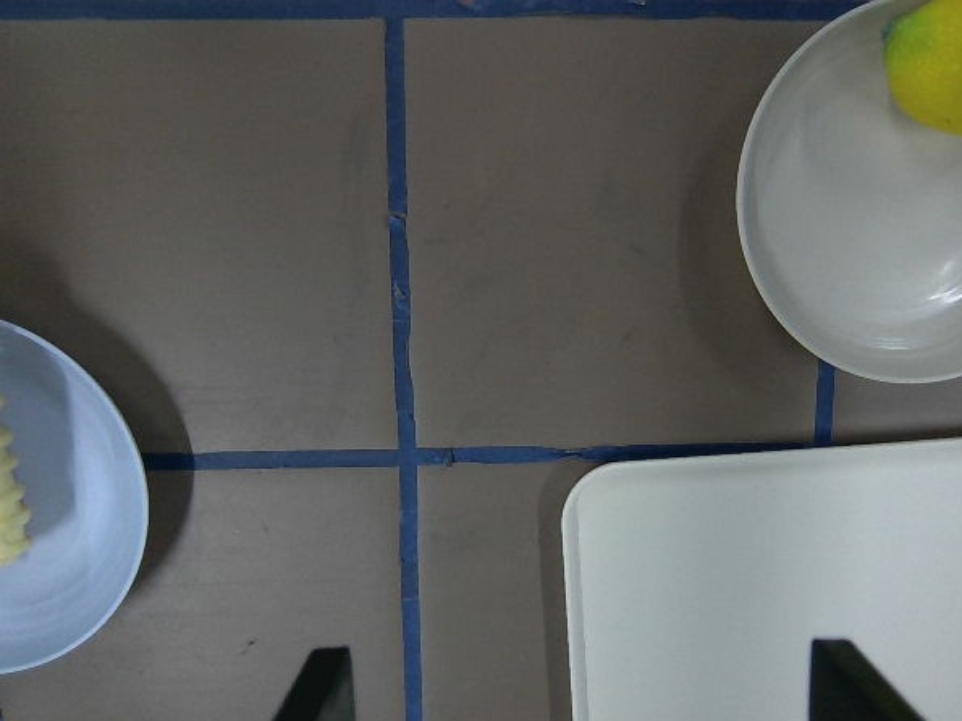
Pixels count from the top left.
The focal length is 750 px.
[INFO] forward gap from the fingertips along the tool axis to the lemon seen at [957, 55]: 0.211 meters
[INFO] the bowl seen at [81, 469] fingertip range: 0.362 meters
[INFO] the lemon seen at [957, 55] left or right of hand: right
